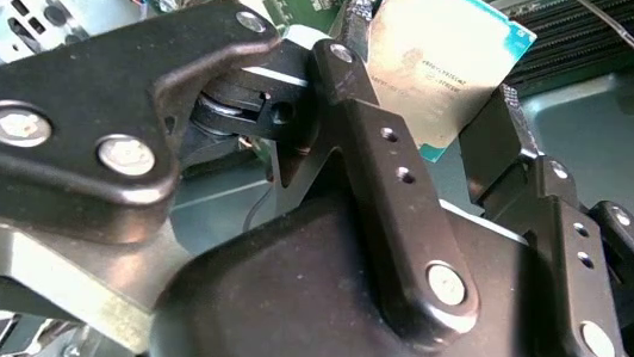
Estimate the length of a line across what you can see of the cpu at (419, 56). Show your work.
Physical size ≈ 4.0 cm
Edges: (369, 25), (487, 100)
Apparent size = sqrt((487 - 369)^2 + (100 - 25)^2) = 140 px
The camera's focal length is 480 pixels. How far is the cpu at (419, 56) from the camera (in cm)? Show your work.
Depth = focal length * physical size / apparent size = 480 * 4.0 / 140 = 13.7 cm
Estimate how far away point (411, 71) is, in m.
0.132
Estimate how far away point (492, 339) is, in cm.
6.7
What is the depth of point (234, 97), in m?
0.095
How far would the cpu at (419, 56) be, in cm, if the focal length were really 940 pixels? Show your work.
Depth = focal length * physical size / apparent size = 940 * 4.0 / 140 = 26.9 cm
